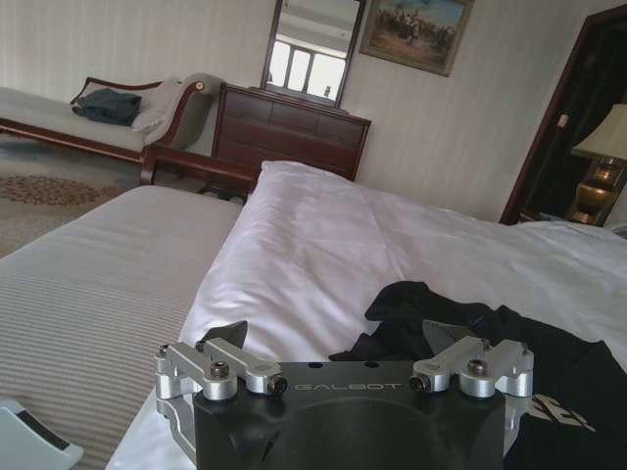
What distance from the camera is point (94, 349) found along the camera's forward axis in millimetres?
612

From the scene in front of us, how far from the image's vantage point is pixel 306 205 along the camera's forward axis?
1.099 meters

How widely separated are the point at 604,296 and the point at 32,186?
2901mm

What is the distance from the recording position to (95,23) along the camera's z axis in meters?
3.133

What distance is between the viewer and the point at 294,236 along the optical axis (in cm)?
85.4

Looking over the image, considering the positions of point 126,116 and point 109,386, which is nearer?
point 109,386

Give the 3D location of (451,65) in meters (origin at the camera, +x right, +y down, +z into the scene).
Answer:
(1.165, -1.509, 3.302)

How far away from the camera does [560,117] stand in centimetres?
332.7

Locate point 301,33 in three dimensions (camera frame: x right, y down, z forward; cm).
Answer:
(-11.9, -170.1, 315.9)

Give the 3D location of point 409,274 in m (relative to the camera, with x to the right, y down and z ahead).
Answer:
(0.183, 0.067, 0.757)

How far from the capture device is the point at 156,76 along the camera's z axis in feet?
10.759

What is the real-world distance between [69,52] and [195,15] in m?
1.115

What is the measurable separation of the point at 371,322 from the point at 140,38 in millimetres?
3530

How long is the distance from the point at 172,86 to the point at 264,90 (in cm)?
72.5

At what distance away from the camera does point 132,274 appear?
0.852 meters

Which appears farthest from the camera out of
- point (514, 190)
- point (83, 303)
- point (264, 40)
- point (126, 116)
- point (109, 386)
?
point (514, 190)

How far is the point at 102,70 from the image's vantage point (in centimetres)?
325.4

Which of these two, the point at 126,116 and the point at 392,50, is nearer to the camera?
the point at 126,116

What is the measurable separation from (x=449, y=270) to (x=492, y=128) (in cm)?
313.7

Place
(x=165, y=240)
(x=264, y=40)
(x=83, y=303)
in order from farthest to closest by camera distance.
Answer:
1. (x=264, y=40)
2. (x=165, y=240)
3. (x=83, y=303)

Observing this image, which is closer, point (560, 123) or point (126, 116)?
point (126, 116)

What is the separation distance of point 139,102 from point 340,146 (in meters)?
1.592

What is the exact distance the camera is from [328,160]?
3072 millimetres
